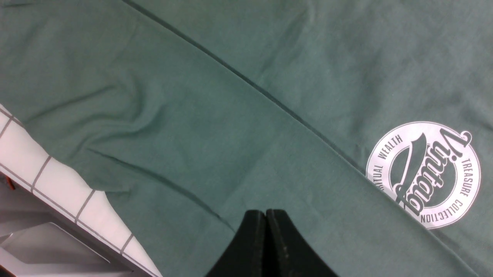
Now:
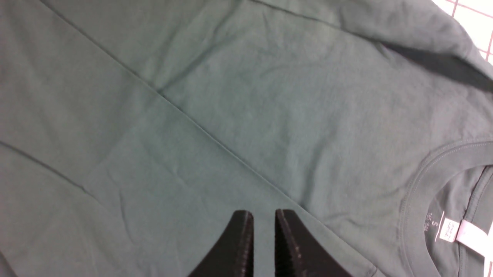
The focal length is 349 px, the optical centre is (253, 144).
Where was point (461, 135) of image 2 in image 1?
out of view
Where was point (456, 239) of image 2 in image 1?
out of view
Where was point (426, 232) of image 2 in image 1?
out of view
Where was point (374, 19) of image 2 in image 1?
out of view
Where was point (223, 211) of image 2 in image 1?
[410, 82]
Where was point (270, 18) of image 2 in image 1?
out of view
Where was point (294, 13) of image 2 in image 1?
out of view
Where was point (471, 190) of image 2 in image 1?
out of view
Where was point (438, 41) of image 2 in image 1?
out of view
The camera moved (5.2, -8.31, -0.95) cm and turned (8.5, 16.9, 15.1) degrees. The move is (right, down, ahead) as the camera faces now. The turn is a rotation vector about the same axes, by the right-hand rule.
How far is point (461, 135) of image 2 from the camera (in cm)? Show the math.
Match in image 1: out of view, so can't triangulate
Estimated depth ≈ 36.0 cm
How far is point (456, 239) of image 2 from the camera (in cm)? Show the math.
Match in image 1: out of view, so can't triangulate
Estimated depth ≈ 34.0 cm
